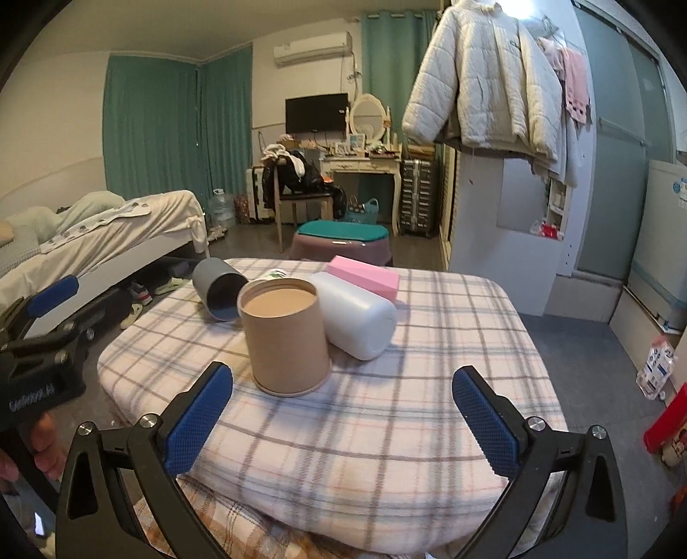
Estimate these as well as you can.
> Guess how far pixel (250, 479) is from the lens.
15.5 centimetres
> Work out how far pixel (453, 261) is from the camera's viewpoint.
120.7 centimetres
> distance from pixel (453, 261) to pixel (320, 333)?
113.2 centimetres
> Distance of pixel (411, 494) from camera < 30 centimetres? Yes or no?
yes
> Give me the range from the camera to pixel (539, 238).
101.2 centimetres
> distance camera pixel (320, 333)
23.6 centimetres
